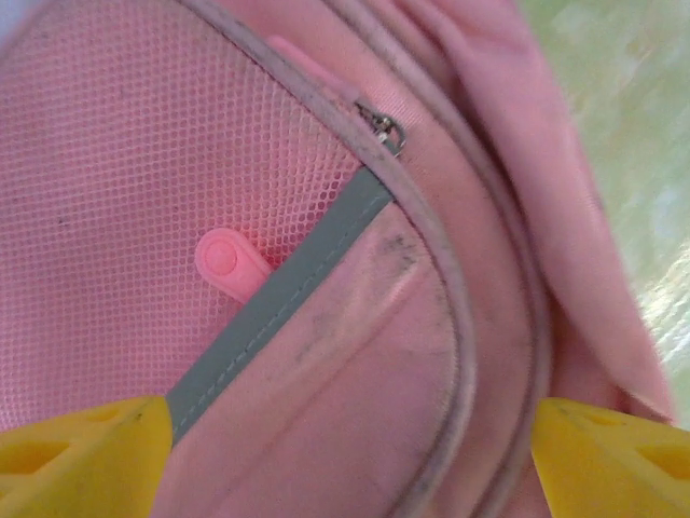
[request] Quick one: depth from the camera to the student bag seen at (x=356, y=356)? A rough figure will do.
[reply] 0.10m.
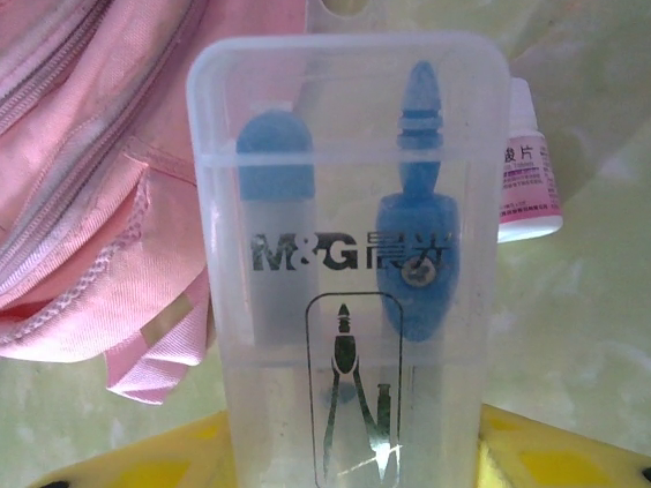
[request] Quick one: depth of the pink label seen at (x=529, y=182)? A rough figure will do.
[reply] 0.14m.
